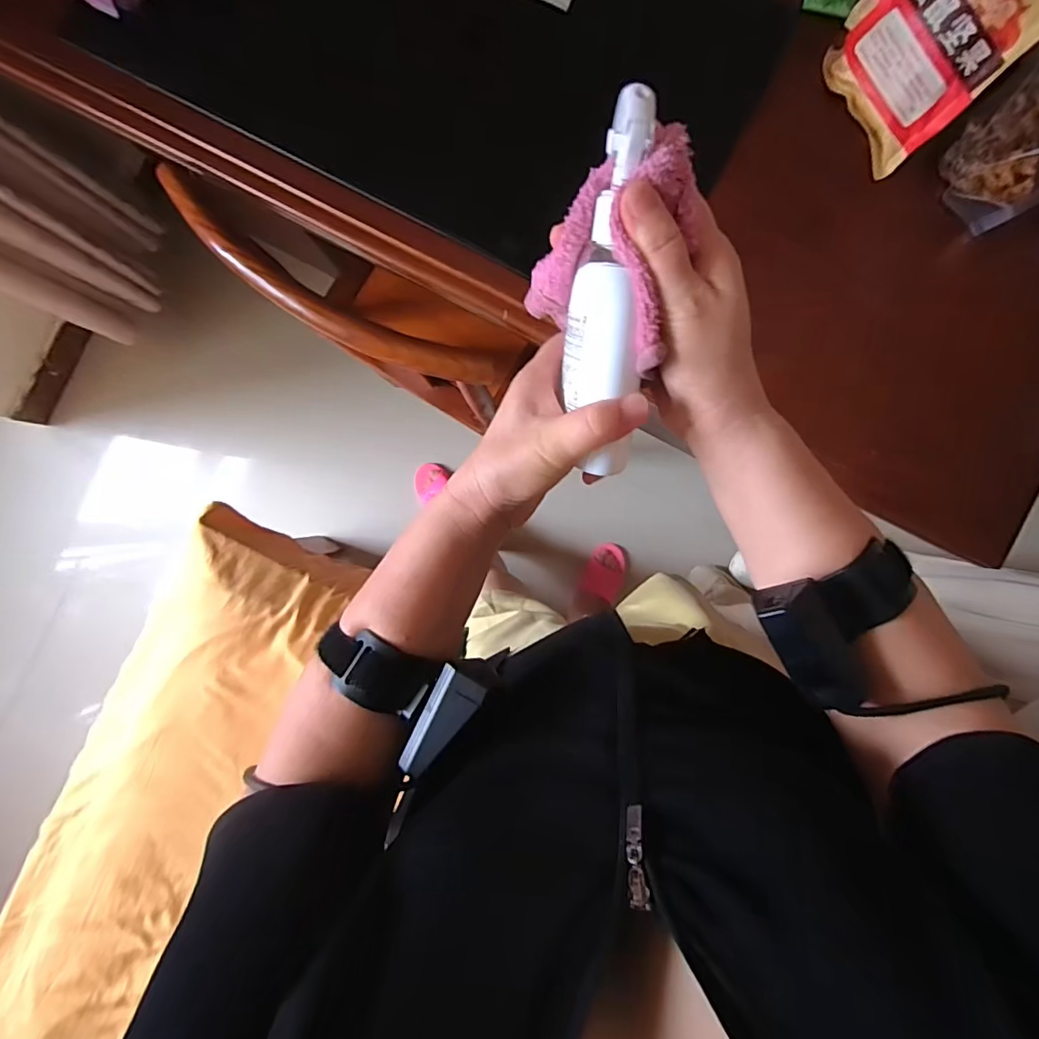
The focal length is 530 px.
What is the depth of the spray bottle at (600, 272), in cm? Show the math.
Edge pixels: (619, 92), (593, 482)
Real size ≈ 19.8 cm
Apparent size = √((619 - 593)² + (482 - 92)²) = 391 px
Depth = focal length · real size / apparent size = 530 · 19.8 / 391 = 26.8 cm
